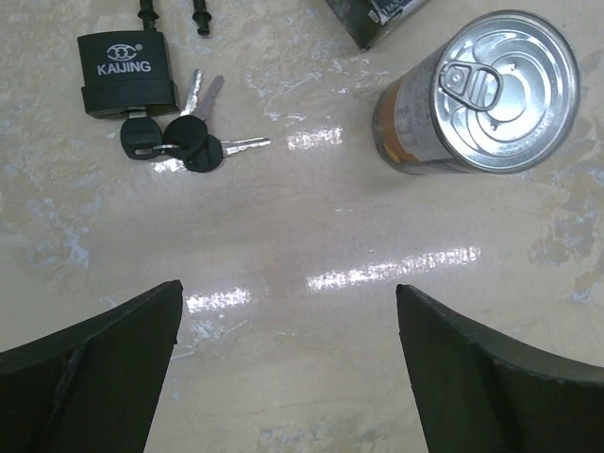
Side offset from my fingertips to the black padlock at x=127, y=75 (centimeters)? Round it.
Just about 10 centimeters left.

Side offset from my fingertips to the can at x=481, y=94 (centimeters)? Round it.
Just about 9 centimeters right.

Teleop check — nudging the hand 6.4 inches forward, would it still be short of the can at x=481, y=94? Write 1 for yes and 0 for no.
0

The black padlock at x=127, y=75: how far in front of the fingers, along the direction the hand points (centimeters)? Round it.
Roughly 14 centimeters.

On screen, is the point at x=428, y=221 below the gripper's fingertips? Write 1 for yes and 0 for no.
0.

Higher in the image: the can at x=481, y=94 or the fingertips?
The can at x=481, y=94 is higher in the image.

